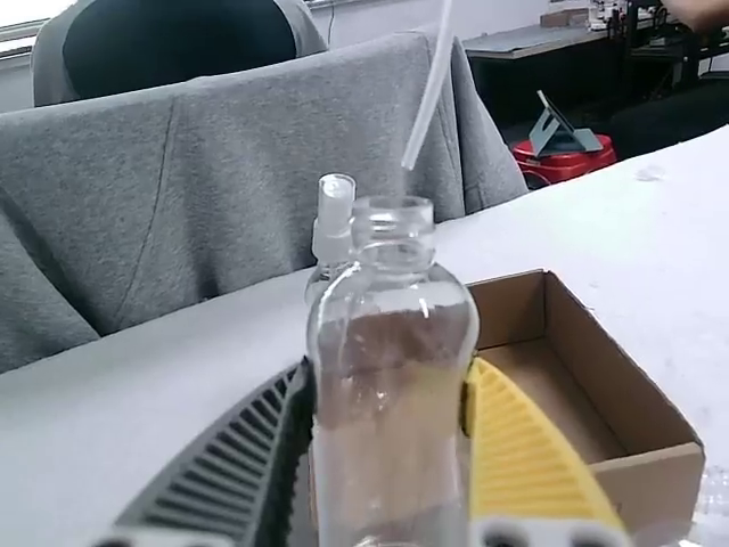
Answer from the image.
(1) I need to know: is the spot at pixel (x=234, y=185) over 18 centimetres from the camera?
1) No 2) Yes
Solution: 2)
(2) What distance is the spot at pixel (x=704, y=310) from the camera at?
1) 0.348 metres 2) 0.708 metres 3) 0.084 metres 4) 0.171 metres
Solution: 1)
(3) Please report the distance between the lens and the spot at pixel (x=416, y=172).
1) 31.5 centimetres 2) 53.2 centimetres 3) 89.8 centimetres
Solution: 2)
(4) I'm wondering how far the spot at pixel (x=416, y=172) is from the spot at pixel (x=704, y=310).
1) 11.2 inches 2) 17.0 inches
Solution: 1)
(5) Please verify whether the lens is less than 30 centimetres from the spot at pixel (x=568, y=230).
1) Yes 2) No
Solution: 2)
